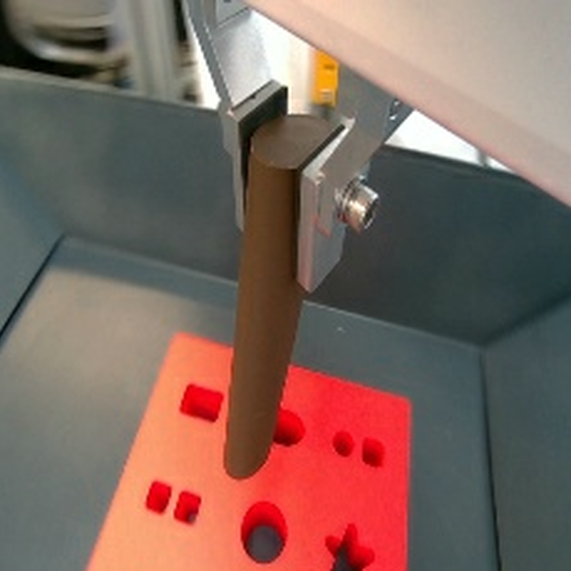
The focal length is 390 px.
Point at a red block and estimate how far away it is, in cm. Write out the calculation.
Pixel: (326, 512)
Edges: (121, 485), (406, 491)
Span in pixels = √((406 − 121)² + (491 − 485)²) = 285 px
Real span ≈ 23.1 cm
Distance from the camera = focal length × real span ÷ span in pixels = 390 × 23.1 ÷ 285 = 31.6 cm
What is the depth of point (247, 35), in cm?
12.3
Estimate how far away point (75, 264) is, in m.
0.49
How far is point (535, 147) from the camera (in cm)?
6.3
